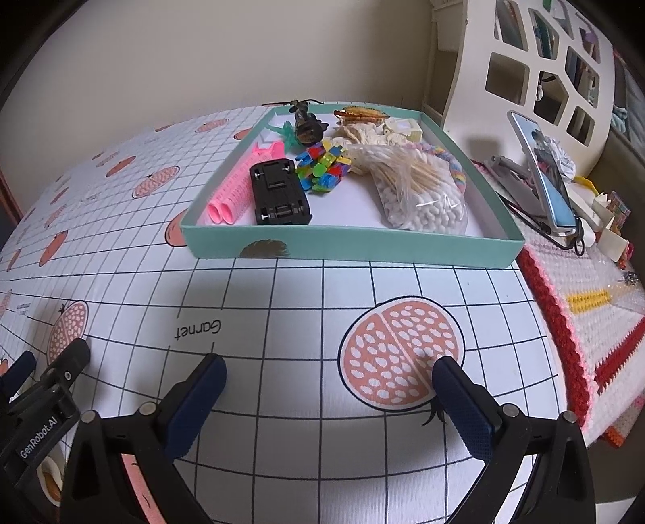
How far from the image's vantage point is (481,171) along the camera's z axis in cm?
26.8

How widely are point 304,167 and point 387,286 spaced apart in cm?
11.7

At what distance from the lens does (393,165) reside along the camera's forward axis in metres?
0.164

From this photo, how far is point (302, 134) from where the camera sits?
0.696 ft

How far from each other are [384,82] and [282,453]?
67.2cm

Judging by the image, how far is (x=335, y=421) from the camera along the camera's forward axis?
0.328ft

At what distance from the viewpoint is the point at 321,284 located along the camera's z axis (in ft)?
0.478

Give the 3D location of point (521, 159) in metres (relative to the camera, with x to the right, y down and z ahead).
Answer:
(0.328, -0.210, 0.282)

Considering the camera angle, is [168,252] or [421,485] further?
[168,252]

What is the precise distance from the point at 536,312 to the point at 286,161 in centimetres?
22.0

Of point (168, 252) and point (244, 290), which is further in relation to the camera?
point (168, 252)

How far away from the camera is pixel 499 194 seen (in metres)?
0.224

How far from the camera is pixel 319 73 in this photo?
0.425 metres

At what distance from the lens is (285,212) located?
15.1cm

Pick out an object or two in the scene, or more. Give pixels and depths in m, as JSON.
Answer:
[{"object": "cloth", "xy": [282, 290], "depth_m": 0.143}, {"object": "box", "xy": [351, 246], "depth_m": 0.144}]

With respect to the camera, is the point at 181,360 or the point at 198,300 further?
the point at 198,300

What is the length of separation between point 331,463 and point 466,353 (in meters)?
0.090

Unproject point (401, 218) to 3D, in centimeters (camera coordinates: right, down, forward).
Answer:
(5.1, -4.5, 16.1)
